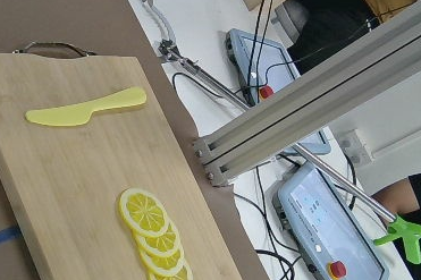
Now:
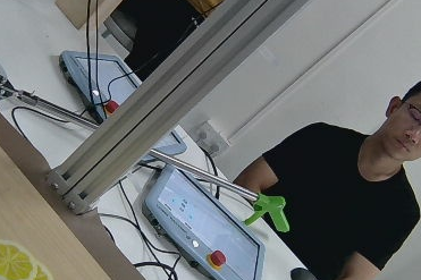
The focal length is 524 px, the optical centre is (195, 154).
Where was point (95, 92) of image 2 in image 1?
[253, 74]
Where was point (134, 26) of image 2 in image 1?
[304, 18]
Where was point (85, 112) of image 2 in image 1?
[239, 92]
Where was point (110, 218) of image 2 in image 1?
[240, 199]
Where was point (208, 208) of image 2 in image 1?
[338, 216]
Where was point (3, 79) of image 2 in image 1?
[172, 44]
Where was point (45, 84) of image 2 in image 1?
[209, 57]
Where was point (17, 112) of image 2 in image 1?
[178, 78]
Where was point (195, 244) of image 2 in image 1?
[318, 248]
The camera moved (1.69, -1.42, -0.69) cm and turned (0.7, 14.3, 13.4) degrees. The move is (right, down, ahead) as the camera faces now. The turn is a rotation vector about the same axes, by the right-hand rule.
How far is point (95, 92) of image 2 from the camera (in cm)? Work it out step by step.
In image 1: (253, 74)
Lens distortion: small
Corrected for the turn = (253, 74) rotated by (-0.7, -14.3, -13.4) degrees = (103, 84)
Shift in x = 103 - 95 = 8 px, too small to triangulate
Depth by eye ~ 107.6 cm
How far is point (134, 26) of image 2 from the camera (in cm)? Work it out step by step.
In image 1: (304, 18)
Lens distortion: small
Corrected for the turn = (304, 18) rotated by (-0.7, -14.3, -13.4) degrees = (140, 20)
Shift in x = 140 - 134 = 6 px, too small to triangulate
Depth by eye ~ 164.4 cm
